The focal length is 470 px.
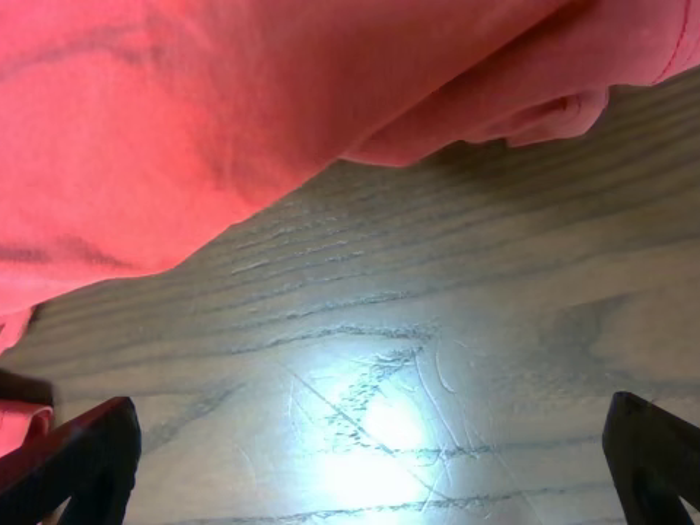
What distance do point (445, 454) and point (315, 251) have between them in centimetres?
9.8

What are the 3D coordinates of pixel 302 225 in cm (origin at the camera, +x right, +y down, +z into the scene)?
(-1.9, -1.5, 18.9)

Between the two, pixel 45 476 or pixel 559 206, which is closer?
pixel 45 476

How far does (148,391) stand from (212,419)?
0.031 m

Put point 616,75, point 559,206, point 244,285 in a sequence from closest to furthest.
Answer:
point 616,75
point 559,206
point 244,285

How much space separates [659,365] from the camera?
0.568 ft

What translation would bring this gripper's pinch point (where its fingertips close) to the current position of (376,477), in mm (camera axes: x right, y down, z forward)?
(8, 56, 104)

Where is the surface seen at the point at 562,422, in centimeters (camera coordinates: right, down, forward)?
(8.4, 6.3, 18.2)

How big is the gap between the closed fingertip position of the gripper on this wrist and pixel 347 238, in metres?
0.102

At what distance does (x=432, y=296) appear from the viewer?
184mm

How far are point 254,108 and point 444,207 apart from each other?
0.080 m

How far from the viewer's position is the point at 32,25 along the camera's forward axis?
0.619 ft

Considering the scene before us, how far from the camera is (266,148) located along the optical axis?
0.181m

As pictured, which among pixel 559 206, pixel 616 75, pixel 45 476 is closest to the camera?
pixel 45 476

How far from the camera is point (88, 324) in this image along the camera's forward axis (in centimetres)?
21.2

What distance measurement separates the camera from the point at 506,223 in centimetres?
17.6

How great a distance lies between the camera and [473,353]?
0.606 ft

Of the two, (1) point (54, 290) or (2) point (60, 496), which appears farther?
(1) point (54, 290)

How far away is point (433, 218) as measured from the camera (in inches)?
7.08

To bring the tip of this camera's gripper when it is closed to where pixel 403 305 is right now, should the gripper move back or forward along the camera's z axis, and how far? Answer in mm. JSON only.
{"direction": "forward", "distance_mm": 92}

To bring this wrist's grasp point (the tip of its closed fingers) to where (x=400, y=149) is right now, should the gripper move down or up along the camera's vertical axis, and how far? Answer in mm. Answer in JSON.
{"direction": "up", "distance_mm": 75}

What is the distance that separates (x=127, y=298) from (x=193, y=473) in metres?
0.083

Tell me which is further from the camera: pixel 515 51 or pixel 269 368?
pixel 269 368

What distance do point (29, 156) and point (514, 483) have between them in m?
0.239

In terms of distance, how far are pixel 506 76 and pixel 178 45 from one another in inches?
4.76

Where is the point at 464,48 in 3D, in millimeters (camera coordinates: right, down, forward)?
(39, -72, 157)

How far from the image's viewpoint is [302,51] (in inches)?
6.68
